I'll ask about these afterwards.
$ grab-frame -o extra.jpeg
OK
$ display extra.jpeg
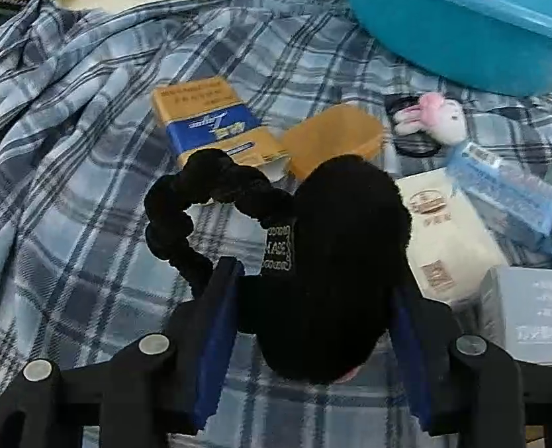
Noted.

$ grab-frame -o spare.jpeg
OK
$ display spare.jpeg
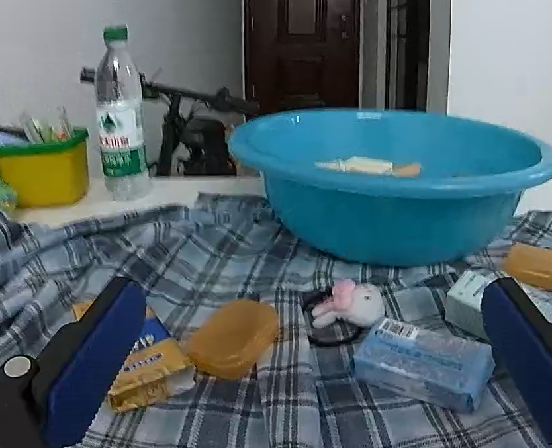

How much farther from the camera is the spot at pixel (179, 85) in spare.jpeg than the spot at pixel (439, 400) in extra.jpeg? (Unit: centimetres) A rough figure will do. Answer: 202 centimeters
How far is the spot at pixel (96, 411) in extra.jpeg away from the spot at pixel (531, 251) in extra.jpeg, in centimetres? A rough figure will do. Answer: 24 centimeters
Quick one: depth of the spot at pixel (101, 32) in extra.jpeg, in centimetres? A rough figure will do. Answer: 26 centimeters
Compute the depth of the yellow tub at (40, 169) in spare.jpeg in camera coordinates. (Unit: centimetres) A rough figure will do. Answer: 46 centimeters
